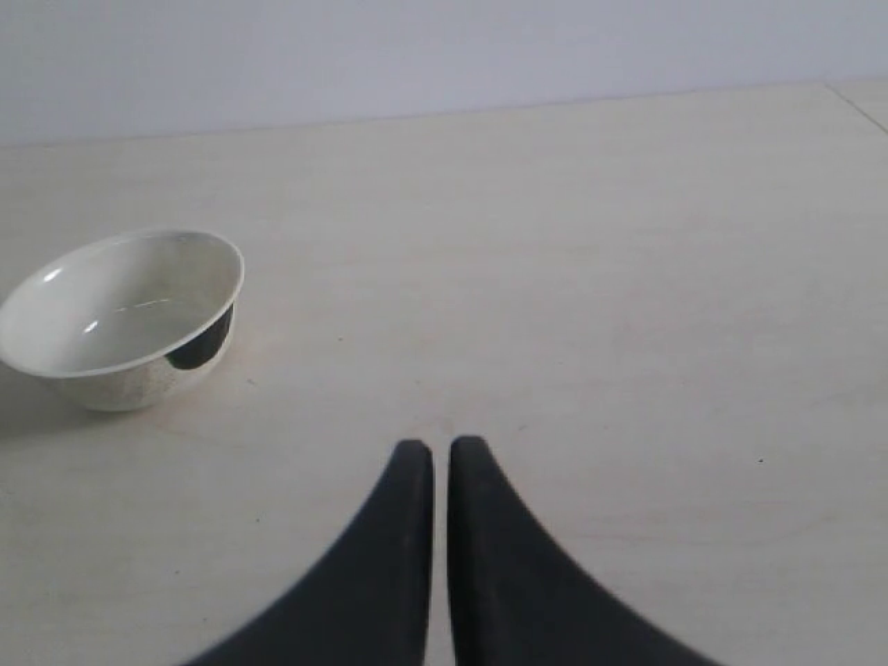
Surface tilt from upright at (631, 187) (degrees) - 90°
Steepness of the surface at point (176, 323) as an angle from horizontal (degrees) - 12°
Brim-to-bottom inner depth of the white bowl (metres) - 0.05 meters
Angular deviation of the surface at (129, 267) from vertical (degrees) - 13°
